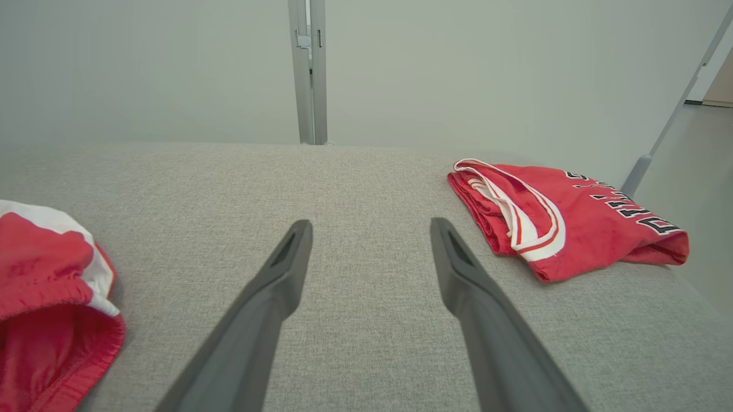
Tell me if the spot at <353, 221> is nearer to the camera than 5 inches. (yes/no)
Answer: no
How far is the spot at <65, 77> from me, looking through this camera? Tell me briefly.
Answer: The depth of the spot at <65, 77> is 25 inches.
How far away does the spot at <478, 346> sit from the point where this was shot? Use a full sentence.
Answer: Measured from the camera, the spot at <478, 346> is 3 inches away.
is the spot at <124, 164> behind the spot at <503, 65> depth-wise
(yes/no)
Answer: no
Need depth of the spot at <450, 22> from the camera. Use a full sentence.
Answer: The z-distance from the camera to the spot at <450, 22> is 26 inches.
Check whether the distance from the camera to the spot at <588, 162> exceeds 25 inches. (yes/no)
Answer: yes
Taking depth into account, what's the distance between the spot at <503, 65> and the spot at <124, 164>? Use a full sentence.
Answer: A straight line from the spot at <503, 65> to the spot at <124, 164> would be 31 inches long.
